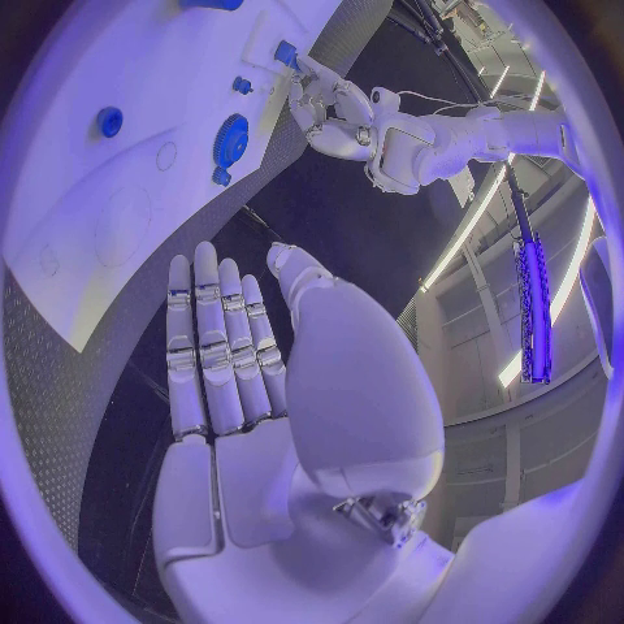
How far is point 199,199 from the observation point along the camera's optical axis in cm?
19.0

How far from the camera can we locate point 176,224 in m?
0.169

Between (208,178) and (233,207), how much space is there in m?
0.138

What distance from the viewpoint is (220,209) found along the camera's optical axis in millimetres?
272

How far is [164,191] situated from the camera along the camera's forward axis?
0.403 feet

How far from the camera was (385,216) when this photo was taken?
2.437ft

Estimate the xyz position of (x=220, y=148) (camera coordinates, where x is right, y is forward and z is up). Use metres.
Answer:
(-0.098, 0.154, 0.149)

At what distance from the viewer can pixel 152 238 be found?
139mm

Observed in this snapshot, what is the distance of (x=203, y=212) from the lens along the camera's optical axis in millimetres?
225

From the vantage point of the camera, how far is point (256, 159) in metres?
0.281

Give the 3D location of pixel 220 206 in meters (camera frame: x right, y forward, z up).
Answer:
(-0.148, 0.263, 0.146)

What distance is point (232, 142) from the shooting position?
159mm

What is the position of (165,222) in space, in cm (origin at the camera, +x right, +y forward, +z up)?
(-15.5, 14.9, 7.8)

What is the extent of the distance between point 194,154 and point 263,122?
5.80 inches

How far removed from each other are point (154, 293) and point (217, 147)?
17.8cm
